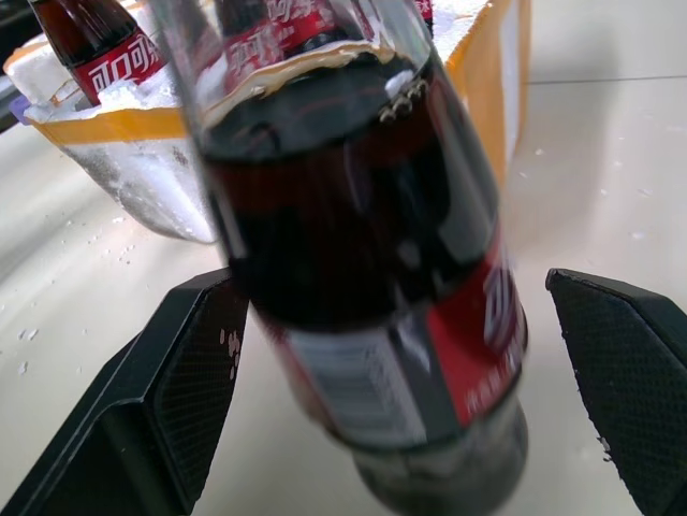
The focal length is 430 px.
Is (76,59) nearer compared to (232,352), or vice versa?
(232,352)

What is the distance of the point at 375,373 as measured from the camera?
0.07 metres

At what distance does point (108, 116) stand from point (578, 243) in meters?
0.24

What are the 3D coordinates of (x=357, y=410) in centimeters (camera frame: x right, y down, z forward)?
(0.4, 2.8, 7.8)

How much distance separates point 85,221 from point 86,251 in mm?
48

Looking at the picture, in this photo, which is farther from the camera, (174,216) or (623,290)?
(174,216)

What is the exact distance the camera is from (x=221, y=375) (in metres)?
0.08

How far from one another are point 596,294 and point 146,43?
0.919ft

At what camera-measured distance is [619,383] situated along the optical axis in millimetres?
73

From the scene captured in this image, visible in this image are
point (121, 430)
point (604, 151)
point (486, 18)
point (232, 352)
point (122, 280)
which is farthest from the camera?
point (122, 280)

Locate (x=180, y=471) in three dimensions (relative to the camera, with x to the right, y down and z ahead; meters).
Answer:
(-0.023, 0.032, 0.063)

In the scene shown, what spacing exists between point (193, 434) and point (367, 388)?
0.097 feet

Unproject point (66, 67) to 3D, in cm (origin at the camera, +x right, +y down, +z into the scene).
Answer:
(-15.4, -10.7, 24.0)

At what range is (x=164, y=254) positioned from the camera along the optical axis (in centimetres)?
29.7

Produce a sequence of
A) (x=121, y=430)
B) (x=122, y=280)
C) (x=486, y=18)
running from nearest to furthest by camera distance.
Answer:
1. (x=121, y=430)
2. (x=486, y=18)
3. (x=122, y=280)

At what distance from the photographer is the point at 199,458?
6.8cm

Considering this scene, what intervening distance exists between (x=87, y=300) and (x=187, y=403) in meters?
0.27

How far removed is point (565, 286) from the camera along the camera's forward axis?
0.292ft

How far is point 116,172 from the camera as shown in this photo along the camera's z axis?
0.26 metres

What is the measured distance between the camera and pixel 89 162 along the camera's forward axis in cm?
26.3

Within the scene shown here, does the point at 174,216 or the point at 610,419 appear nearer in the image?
the point at 610,419

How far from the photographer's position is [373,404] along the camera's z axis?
76 millimetres

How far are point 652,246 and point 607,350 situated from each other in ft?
0.45
